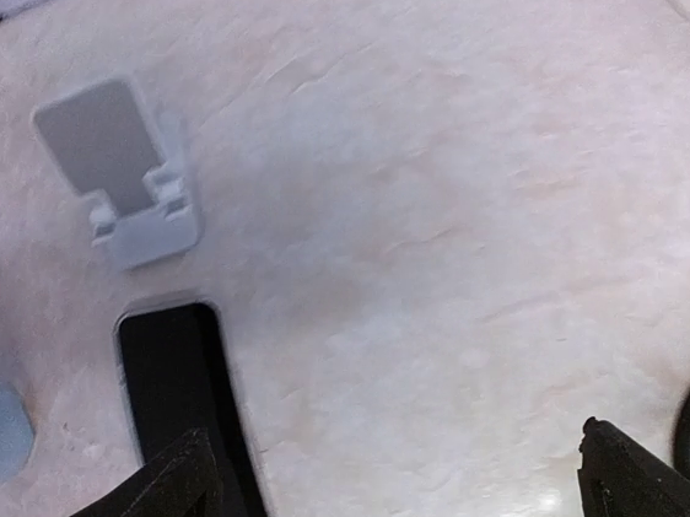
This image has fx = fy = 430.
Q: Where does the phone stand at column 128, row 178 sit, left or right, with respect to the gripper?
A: left
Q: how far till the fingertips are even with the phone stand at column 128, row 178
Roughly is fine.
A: 15 cm
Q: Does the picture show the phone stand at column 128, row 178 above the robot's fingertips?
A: yes
